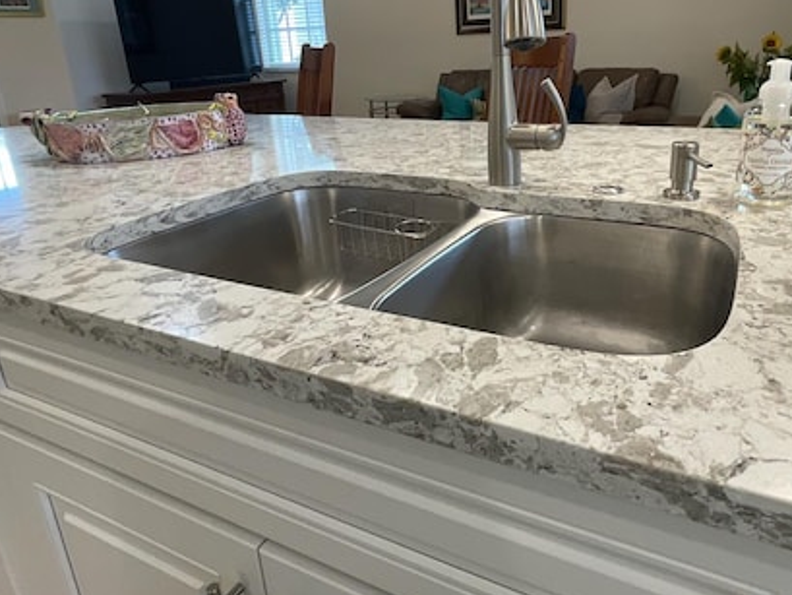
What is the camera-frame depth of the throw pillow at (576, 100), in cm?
421.9
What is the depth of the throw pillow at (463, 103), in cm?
443.0
